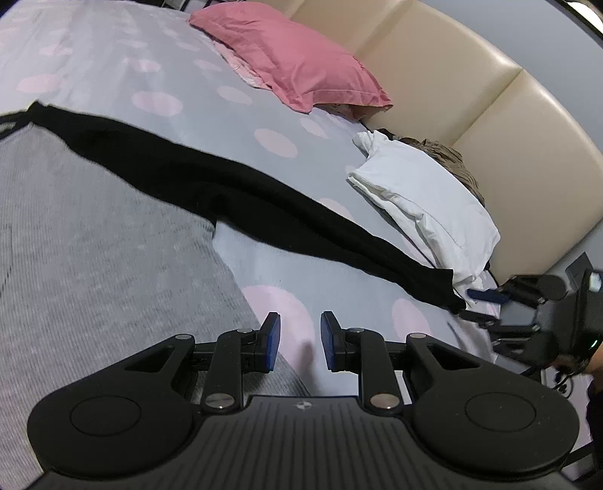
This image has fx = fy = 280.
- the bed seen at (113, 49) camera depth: 31.2 cm
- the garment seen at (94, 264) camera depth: 12.8 cm
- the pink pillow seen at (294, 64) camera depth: 55.7 cm
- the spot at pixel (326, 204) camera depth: 34.5 cm
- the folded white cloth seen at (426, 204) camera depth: 44.1 cm
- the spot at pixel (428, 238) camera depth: 41.5 cm
